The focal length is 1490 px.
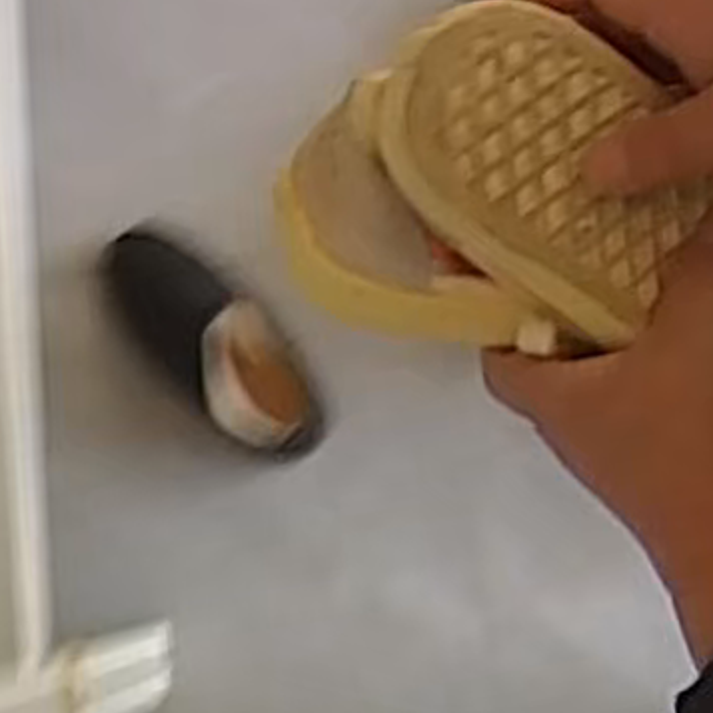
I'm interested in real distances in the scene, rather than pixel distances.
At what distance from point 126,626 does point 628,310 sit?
0.883m

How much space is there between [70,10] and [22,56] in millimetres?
60

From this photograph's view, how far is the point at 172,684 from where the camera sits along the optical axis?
1.262 metres

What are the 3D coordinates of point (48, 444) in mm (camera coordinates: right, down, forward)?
(-252, 71, 1284)

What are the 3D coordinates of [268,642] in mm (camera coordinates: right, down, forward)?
(-70, 234, 1268)

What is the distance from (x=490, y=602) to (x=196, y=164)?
47.9 centimetres

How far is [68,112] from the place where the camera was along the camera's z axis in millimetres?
1378

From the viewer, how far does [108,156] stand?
4.526 ft

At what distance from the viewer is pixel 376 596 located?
1262 mm

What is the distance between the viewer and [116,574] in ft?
4.156

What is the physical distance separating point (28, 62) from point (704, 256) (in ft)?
3.393

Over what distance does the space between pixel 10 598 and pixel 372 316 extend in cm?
104.9

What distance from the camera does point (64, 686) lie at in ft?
3.517

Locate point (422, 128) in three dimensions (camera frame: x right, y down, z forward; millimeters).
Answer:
(19, -66, 429)

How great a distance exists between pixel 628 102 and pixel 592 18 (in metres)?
0.029

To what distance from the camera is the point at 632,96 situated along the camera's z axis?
1.446ft

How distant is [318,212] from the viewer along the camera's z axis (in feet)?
1.583

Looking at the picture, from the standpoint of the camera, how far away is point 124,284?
1.326 meters
